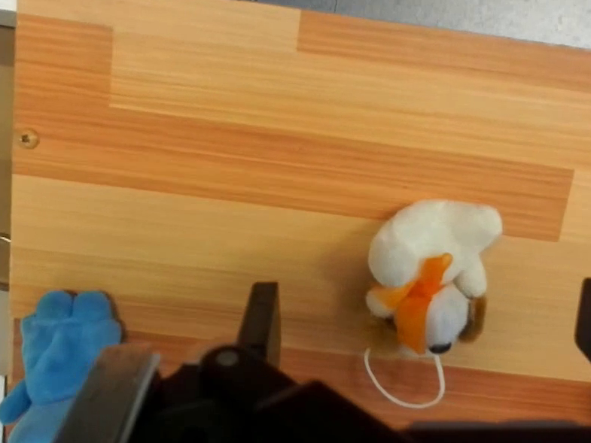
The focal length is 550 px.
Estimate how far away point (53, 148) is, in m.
0.227
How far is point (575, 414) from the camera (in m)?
0.258
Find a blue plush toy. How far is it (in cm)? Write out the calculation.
Location: (68, 331)
Endpoints: (10, 423), (97, 291)
Apparent size = √((97 − 10)² + (423 − 291)²) = 158 px
True size ≈ 6.3 cm
Distance from the camera = focal length × true size / apparent size = 550 × 6.3 / 158 = 21.9 cm
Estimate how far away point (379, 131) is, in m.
0.228
